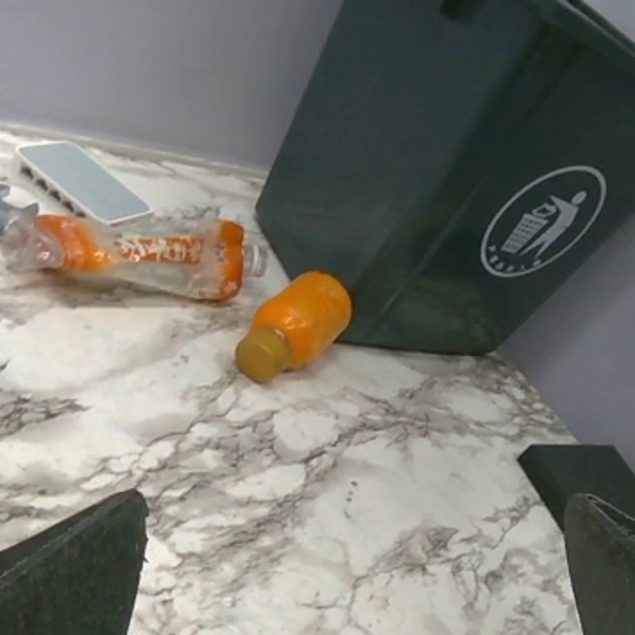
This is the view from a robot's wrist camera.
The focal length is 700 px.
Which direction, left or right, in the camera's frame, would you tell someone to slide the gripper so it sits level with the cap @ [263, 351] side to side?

left

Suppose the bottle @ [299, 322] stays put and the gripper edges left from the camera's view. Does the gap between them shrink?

yes

